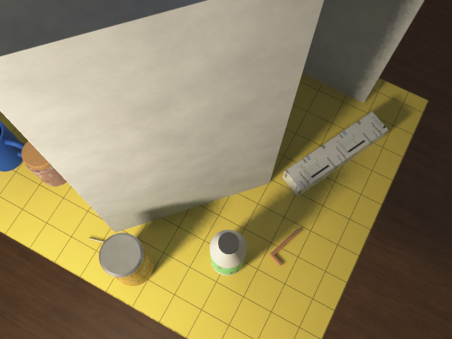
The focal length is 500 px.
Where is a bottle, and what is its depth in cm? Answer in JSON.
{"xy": [227, 252], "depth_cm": 70.7}
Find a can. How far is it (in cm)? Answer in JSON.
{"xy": [126, 259], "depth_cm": 72.6}
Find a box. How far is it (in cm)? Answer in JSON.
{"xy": [334, 153], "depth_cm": 87.5}
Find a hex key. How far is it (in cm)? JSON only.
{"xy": [282, 246], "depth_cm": 85.1}
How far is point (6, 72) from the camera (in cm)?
37.0
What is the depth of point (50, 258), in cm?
84.6
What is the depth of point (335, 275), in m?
0.841
